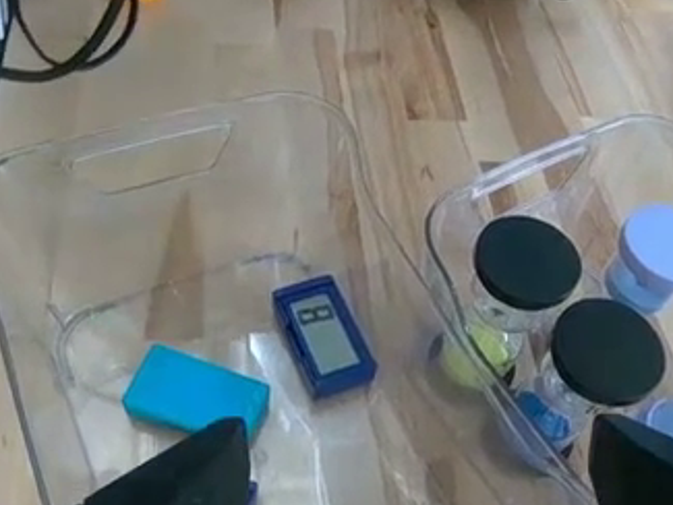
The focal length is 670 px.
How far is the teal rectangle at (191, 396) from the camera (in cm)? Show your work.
Physical size ~ 6.7 cm
Opposite edges: (134, 375), (264, 423)
Size in the image = sqrt((264 - 134)**2 + (423 - 375)**2) = 139 px
Depth = focal length * physical size / size in the image = 670 * 6.7 / 139 = 32.3 cm
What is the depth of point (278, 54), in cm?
49.1
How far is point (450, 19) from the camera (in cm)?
54.3
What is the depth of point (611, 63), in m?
0.54
